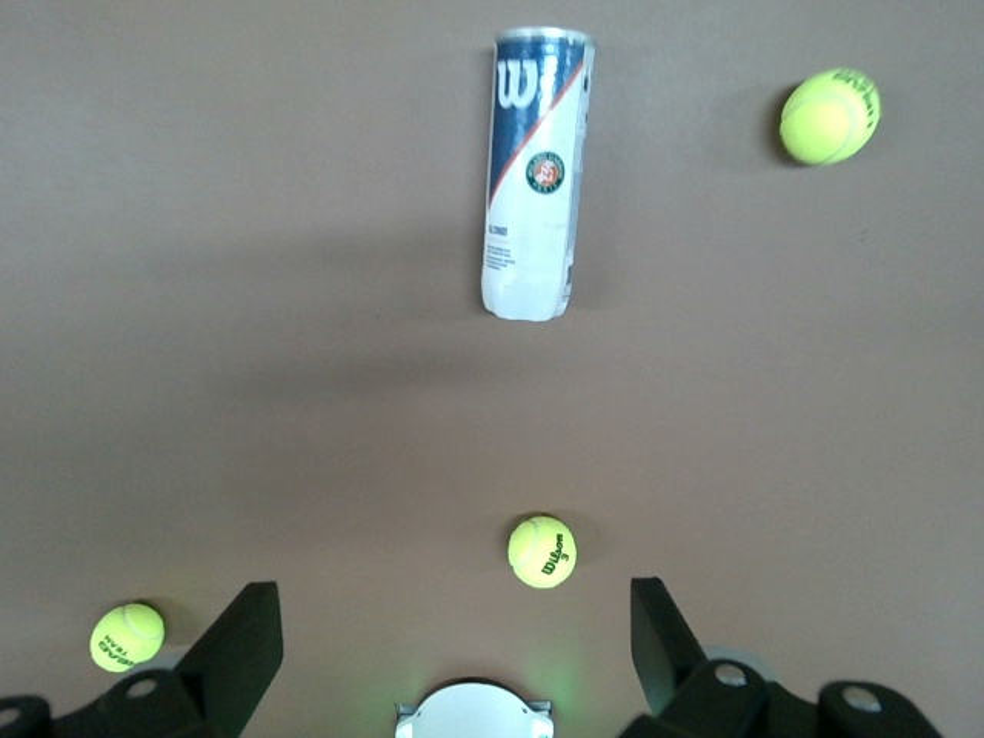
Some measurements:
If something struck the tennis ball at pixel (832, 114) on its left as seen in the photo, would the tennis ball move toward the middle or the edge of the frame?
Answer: The edge
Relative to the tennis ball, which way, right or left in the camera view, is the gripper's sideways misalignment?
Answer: Left
